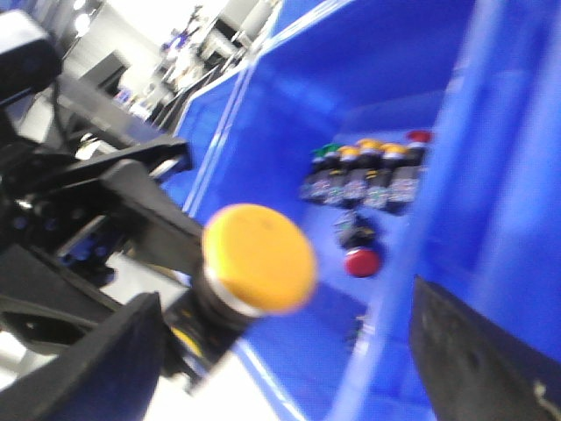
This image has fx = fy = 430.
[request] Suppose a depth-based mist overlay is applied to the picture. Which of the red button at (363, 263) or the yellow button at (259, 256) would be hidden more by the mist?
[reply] the red button
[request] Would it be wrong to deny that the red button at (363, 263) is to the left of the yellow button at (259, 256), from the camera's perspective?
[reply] no
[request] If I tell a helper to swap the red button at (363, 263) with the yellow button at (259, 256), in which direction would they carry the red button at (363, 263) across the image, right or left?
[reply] left
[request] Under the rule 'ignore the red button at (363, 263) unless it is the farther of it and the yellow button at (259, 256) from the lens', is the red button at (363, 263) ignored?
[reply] no
